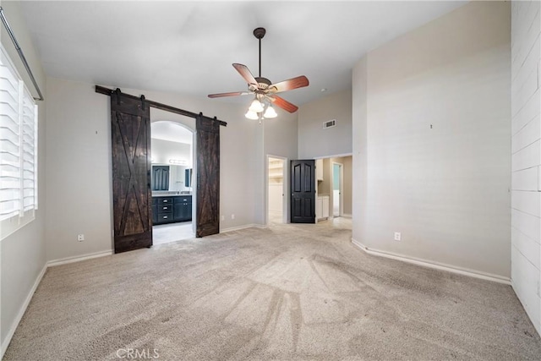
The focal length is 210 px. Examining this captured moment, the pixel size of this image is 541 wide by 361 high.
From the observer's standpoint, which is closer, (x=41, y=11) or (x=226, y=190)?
(x=41, y=11)

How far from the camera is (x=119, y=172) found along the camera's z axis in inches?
144

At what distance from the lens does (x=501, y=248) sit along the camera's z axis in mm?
2508

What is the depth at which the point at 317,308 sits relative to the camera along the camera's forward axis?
6.50ft

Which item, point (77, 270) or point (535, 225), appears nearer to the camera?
point (535, 225)

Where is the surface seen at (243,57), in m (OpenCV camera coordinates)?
(-0.45, -1.99, 3.41)

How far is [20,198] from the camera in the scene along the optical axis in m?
1.91

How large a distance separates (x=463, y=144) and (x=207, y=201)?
4.59m

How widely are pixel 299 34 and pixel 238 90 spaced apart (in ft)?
6.18

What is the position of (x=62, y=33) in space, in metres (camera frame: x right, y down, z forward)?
(-2.47, -1.74, 2.49)

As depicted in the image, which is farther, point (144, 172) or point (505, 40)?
point (144, 172)

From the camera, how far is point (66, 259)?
322 centimetres

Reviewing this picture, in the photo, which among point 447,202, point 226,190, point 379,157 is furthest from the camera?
point 226,190

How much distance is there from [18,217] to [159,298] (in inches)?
56.7

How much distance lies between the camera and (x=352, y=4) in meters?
2.48

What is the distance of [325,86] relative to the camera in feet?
16.3

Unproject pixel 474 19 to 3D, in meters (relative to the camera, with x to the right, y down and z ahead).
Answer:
(2.58, -2.03, 2.65)

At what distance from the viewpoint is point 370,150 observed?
3.61m

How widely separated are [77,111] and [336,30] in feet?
13.6

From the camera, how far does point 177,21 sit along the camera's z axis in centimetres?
254

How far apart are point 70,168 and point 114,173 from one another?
556 mm

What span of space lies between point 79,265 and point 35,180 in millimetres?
1428

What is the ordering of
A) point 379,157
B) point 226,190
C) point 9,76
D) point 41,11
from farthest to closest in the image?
point 226,190
point 379,157
point 41,11
point 9,76
